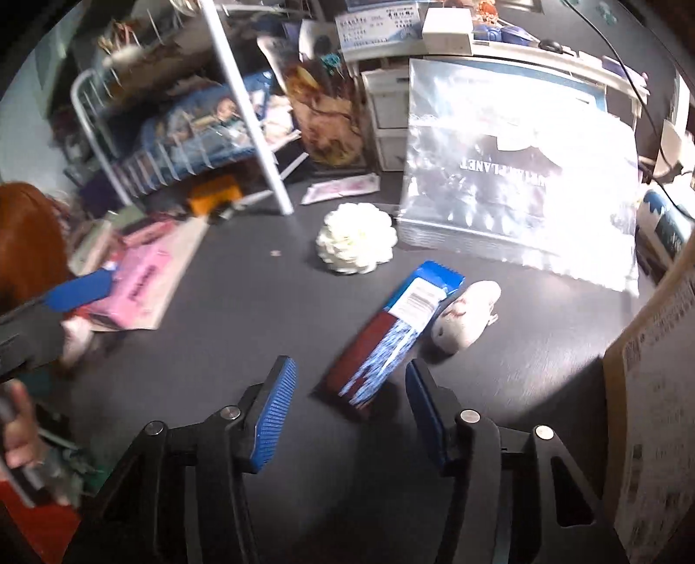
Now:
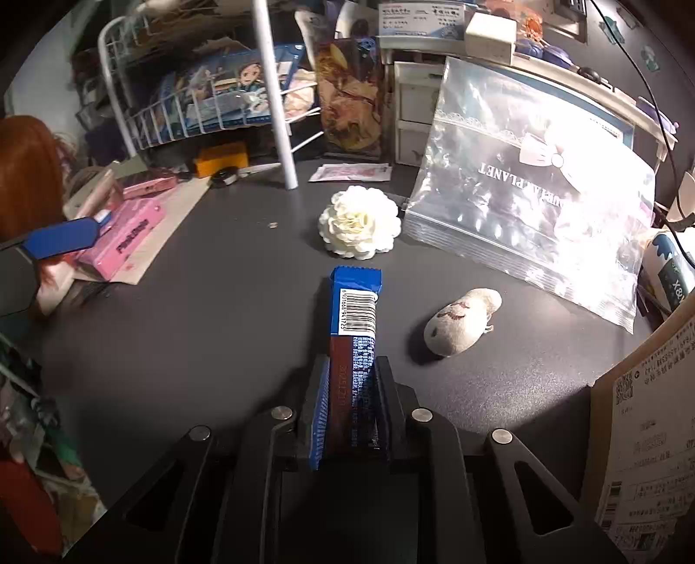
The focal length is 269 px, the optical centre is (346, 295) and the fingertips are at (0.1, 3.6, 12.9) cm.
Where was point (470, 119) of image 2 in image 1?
[443, 118]
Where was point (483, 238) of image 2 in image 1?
[476, 231]
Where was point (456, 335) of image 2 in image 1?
[462, 331]
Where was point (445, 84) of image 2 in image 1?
[413, 87]
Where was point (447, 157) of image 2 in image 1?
[428, 158]
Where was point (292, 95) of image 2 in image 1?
[270, 123]
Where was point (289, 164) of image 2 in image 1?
[280, 190]
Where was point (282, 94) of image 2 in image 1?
[261, 124]
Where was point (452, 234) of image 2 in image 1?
[446, 234]
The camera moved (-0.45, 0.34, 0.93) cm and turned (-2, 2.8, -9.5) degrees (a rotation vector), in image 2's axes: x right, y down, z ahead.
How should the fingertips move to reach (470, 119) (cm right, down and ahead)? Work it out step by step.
Same point in image 1: (443, 118)
Lens distortion: too large to triangulate
Depth: about 16.2 cm
Right of the camera: about 9.8 cm
Down from the camera: about -14.0 cm
From the fingertips = (right, down, depth) - fingertips = (9.8, -14.0, 16.2) - (0.1, 3.6, 12.9) = (9.7, -17.6, 3.3) cm
Is that point where the fingertips would close? no
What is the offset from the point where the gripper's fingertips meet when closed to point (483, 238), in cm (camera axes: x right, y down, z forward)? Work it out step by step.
Same point in image 1: (476, 231)
Lens distortion: large, but it has little effect on this depth
With the camera's turn undone = (476, 231) rotated by (2, -2.8, 9.5) degrees = (470, 244)
Parallax in x = 470 - 483 = -13 px
Pixels from centre = 470 - 346 = 124 px
Depth = (focal length * move right - pixels from centre * move ahead) / parallax = (269 * (-0.45) - 124 * 0.93) / (-13) = (-121.05 - 115.32) / (-13) = -236.37 / (-13) = 18.2 cm
Right of the camera: about 10.4 cm
Down from the camera: about -4.4 cm
From the fingertips = (right, down, depth) - fingertips = (10.4, -4.4, 18.2) - (0.1, 3.6, 12.9) = (10.3, -8.0, 5.3) cm
Is that point where the fingertips would close? no
